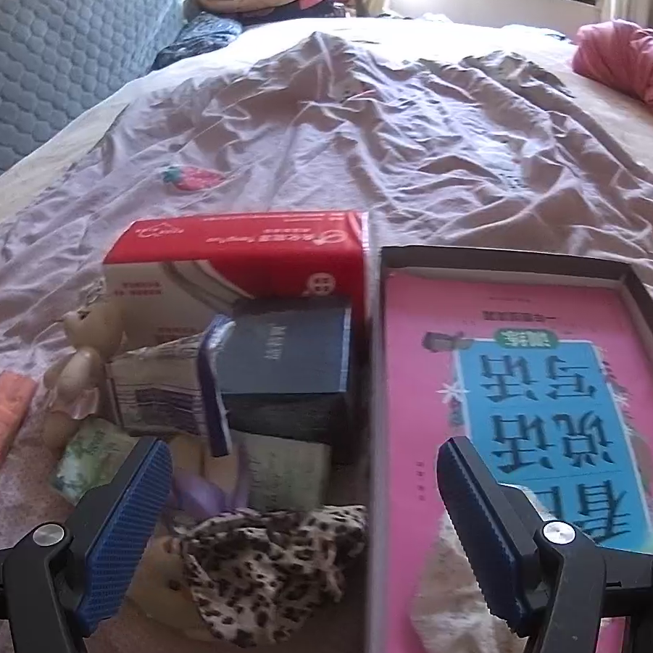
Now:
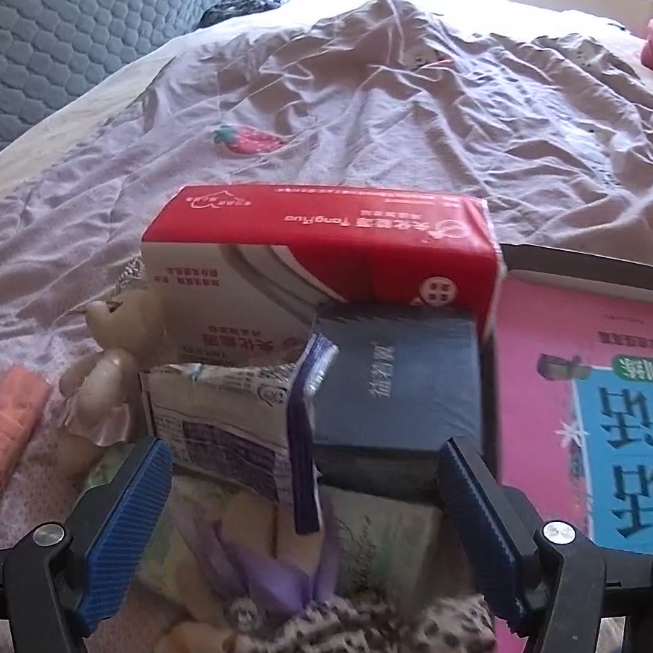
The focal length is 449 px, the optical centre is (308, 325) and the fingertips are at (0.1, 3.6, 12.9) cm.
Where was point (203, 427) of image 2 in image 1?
[149, 391]
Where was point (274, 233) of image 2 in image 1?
[198, 251]
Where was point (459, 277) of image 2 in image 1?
[336, 272]
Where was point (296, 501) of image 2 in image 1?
[210, 431]
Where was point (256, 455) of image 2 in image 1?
[181, 401]
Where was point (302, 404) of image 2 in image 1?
[206, 356]
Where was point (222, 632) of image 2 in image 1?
[162, 537]
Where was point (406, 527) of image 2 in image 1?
[303, 461]
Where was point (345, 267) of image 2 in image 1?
[250, 272]
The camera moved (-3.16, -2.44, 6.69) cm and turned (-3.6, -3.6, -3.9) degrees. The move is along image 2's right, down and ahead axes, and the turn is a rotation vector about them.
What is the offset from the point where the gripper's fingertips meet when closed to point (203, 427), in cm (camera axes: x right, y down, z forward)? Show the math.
Match in image 1: (149, 391)
Lens distortion: small
With the camera's turn undone = (149, 391) rotated by (3.6, 3.6, 3.9) degrees = (178, 352)
Disparity in y = 352 − 427 = -75 px
Pixels from centre = 352 − 325 = 27 px
Depth = (focal length × move down − pixels from centre × move ahead) ÷ disparity = (449 × (-2.44) − 27 × 6.69) ÷ (-75) = (-1095.56 − 180.63) ÷ (-75) = -1276.19 ÷ (-75) = 17.0 cm
Right of the camera ≈ -4.2 cm
Down from the camera ≈ 4.0 cm
From the fingertips = (right, down, depth) − fingertips = (-4.2, 4.0, 17.0) − (0.1, 3.6, 12.9) = (-4.3, 0.4, 4.1) cm
Would the fingertips close on that exact spot? no
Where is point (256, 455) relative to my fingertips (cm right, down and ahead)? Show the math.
Match in image 1: (181, 401)
Lens distortion: small
With the camera's turn undone = (181, 401) rotated by (3.6, 3.6, 3.9) degrees = (208, 364)
Disparity in y = 364 − 455 = -91 px
Pixels from centre = 364 − 325 = 39 px
Depth = (focal length × move down − pixels from centre × move ahead) ÷ disparity = (449 × (-2.44) − 39 × 6.69) ÷ (-91) = (-1095.56 − 260.91) ÷ (-91) = -1356.47 ÷ (-91) = 14.9 cm
Right of the camera ≈ -1.8 cm
Down from the camera ≈ 4.5 cm
From the fingertips = (right, down, depth) − fingertips = (-1.8, 4.5, 14.9) − (0.1, 3.6, 12.9) = (-1.9, 0.9, 2.0) cm
Would the fingertips close on that exact spot? no
